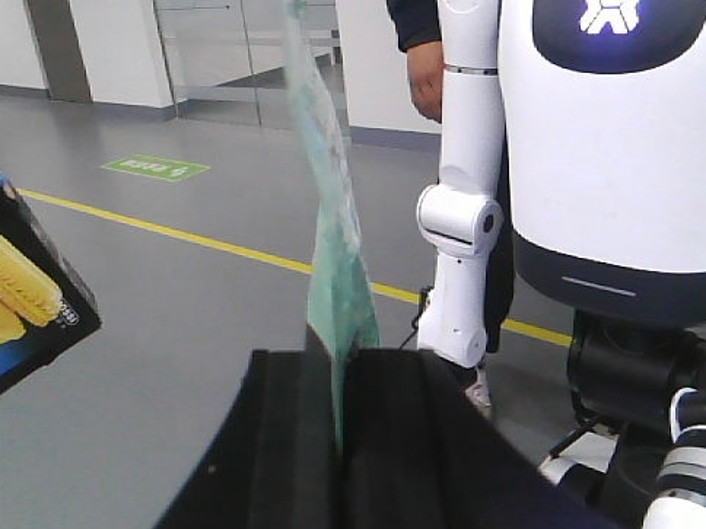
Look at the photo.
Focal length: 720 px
Do you think the spot at pixel [43, 468] or the spot at pixel [455, 462] is closer to the camera?
spot at pixel [455, 462]
the depth at the spot at pixel [571, 76]? (Unit: m) Just the number.
0.67
Say which is nearer to the lens: the spot at pixel [175, 248] or the spot at pixel [9, 472].
spot at pixel [9, 472]
Relative to the camera, is the spot at pixel [600, 337] nearer than the spot at pixel [132, 373]?
yes
How far do you reckon the spot at pixel [43, 468] is from the spot at pixel [132, 373]? (Unit: m) Just the number.
0.41
how far apart the spot at pixel [9, 472] and the spot at pixel [600, 337]
(Unit: m) Just the number.
1.57
